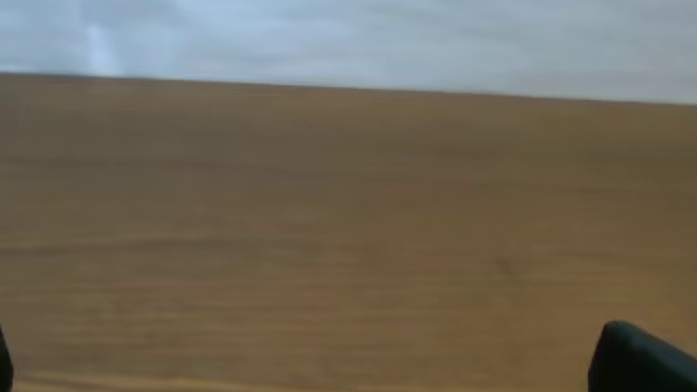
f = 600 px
For this photo, is point (461, 167) or point (71, 360) closer to the camera? Answer: Point (71, 360).
Which has the lower depth value, point (443, 98) or point (523, 178)? Answer: Point (523, 178).
Give the 3D distance separating point (71, 360) and point (461, 167). Measure in inches. Answer: 13.6 inches.
What distance separates point (71, 218) from the camera in inches? Answer: 16.6 inches.
